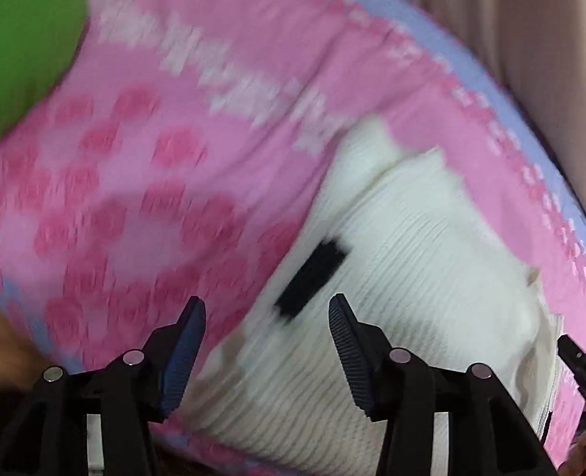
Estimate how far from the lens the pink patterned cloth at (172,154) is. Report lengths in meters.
0.182
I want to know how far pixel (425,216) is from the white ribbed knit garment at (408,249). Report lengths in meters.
0.036
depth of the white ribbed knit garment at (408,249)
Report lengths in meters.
0.192
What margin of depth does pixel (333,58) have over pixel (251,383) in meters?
0.147
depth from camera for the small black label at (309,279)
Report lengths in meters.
0.166
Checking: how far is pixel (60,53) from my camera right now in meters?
0.141
